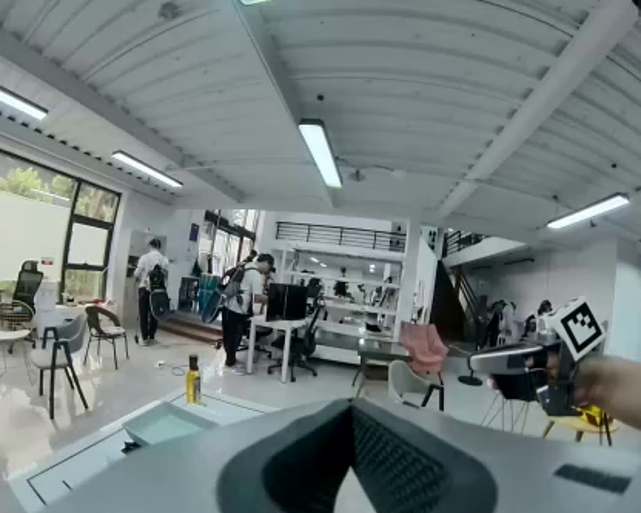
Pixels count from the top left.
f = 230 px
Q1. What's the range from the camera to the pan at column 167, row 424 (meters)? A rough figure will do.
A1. 0.46

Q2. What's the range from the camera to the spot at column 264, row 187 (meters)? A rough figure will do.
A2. 4.15

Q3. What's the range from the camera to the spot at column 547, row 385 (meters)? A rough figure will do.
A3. 0.19

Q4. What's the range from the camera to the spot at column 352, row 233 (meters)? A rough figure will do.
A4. 4.66

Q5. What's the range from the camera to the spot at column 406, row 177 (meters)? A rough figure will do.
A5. 3.08

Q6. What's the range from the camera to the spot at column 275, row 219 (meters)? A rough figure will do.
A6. 4.83

